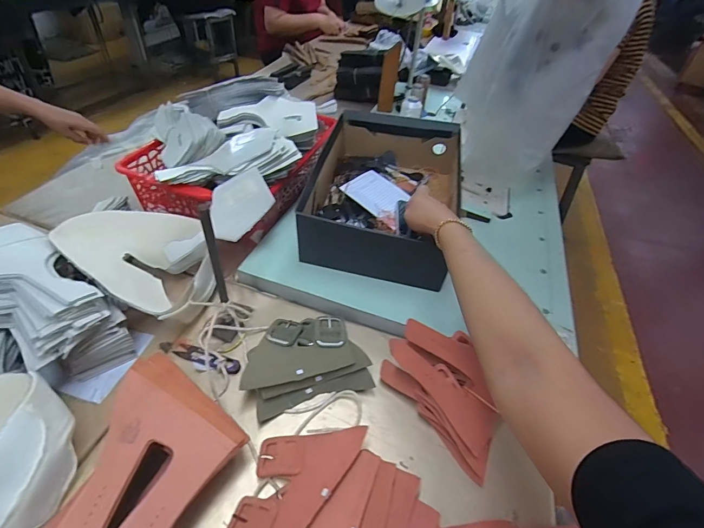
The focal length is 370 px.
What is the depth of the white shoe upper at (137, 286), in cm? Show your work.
Edge pixels: (49, 241), (210, 262)
Physical size ~ 23.8 cm
Apparent size = sqrt((210 - 49)**2 + (262 - 241)**2) = 162 px
Distance = focal length * physical size / apparent size = 370 * 23.8 / 162 = 54.4 cm
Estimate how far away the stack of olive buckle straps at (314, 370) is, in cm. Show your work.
Edge pixels: (239, 388), (362, 349)
Physical size ~ 17.7 cm
Apparent size = sqrt((362 - 239)**2 + (388 - 349)**2) = 129 px
Distance = focal length * physical size / apparent size = 370 * 17.7 / 129 = 50.8 cm
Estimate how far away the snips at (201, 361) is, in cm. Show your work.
Edge pixels: (172, 349), (239, 372)
Physical size ~ 9.8 cm
Apparent size = sqrt((239 - 172)**2 + (372 - 349)**2) = 71 px
Distance = focal length * physical size / apparent size = 370 * 9.8 / 71 = 51.1 cm
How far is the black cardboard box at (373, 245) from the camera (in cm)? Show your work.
Edge pixels: (377, 112), (377, 279)
Physical size ~ 31.5 cm
Apparent size = 279 - 112 = 167 px
Distance = focal length * physical size / apparent size = 370 * 31.5 / 167 = 69.8 cm
